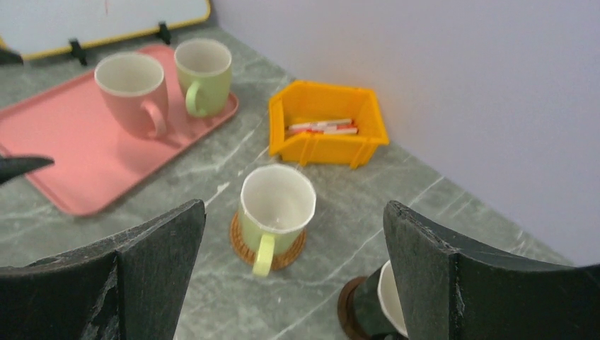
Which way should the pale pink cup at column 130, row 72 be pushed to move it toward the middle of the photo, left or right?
right
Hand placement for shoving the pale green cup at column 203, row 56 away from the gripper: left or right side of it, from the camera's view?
right
